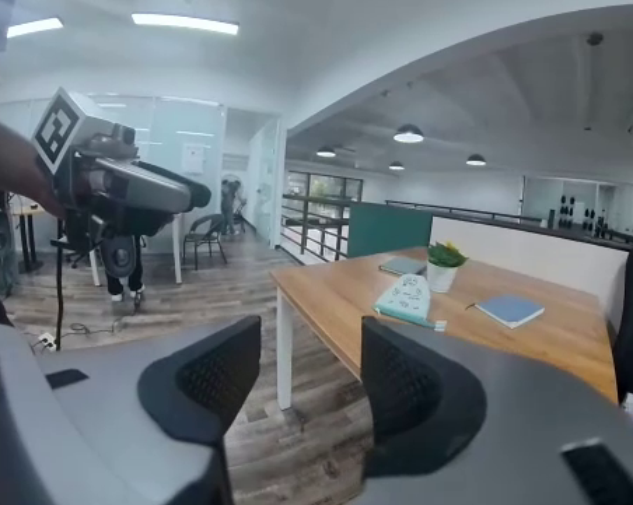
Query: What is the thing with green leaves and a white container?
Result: It is a small potted plant.
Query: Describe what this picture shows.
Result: A gripper's two dark-padded jaws point toward a wooden desk with a few small items on it in an office with glass partitions, and another handheld device is visible on the left.
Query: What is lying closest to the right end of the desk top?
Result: A blue notebook
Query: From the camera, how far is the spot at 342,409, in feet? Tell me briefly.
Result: The distance between the lens and the spot at 342,409 is 3.4 ft.
